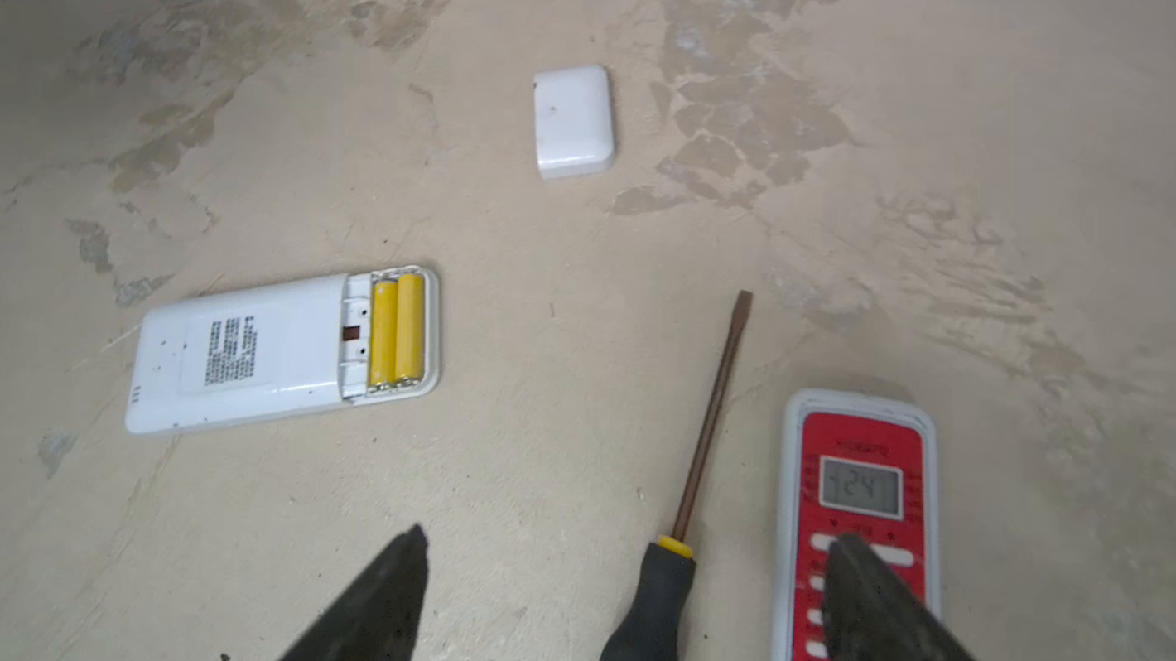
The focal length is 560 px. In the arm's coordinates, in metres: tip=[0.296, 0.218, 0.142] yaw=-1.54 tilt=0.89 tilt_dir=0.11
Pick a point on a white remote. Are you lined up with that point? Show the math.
White remote: pixel (253, 349)
Spot straight below the gripper: (651, 548)
Offset right in the image ~ -0.167 m
Offset up in the image ~ 0.071 m
Image right, in the arm's axes = (cos(yaw), sin(yaw)) = (cos(-1.54), sin(-1.54)) = (0.031, -1.000)
Image up, in the arm's axes = (-sin(yaw), cos(yaw)) = (1.000, 0.031)
Move = offset right * image right + offset up * image up = -0.167 * (0.031, -1.000) + 0.071 * (1.000, 0.031) = (0.066, 0.169) m
New position = tip + move = (0.296, 0.218) + (0.066, 0.169) = (0.362, 0.387) m
Distance to move = sqrt(0.066**2 + 0.169**2) = 0.181 m
Lined up (within 0.02 m)? 0.181 >= 0.02, so no
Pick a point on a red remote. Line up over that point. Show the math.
Red remote: pixel (860, 488)
Spot straight below the gripper: (651, 548)
Offset right in the image ~ 0.074 m
Offset up in the image ~ 0.018 m
Image right, in the arm's axes = (cos(yaw), sin(yaw)) = (cos(-1.54), sin(-1.54)) = (0.031, -1.000)
Image up, in the arm's axes = (-sin(yaw), cos(yaw)) = (1.000, 0.031)
Move = offset right * image right + offset up * image up = 0.074 * (0.031, -1.000) + 0.018 * (1.000, 0.031) = (0.020, -0.073) m
New position = tip + move = (0.296, 0.218) + (0.020, -0.073) = (0.316, 0.145) m
Distance to move = sqrt(0.020**2 + (-0.073)**2) = 0.076 m
Lined up before moving (within 0.02 m)? 0.076 >= 0.02, so no
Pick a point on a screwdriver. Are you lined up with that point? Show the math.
Screwdriver: pixel (640, 652)
Spot straight below the gripper: (651, 548)
Offset right in the image ~ -0.005 m
Offset up in the image ~ -0.028 m
Image right, in the arm's axes = (cos(yaw), sin(yaw)) = (cos(-1.54), sin(-1.54)) = (0.031, -1.000)
Image up, in the arm's axes = (-sin(yaw), cos(yaw)) = (1.000, 0.031)
Move = offset right * image right + offset up * image up = -0.005 * (0.031, -1.000) + (-0.028) * (1.000, 0.031) = (-0.028, 0.004) m
New position = tip + move = (0.296, 0.218) + (-0.028, 0.004) = (0.268, 0.222) m
Distance to move = sqrt((-0.028)**2 + 0.004**2) = 0.028 m
Lined up (within 0.02 m)? 0.028 >= 0.02, so no
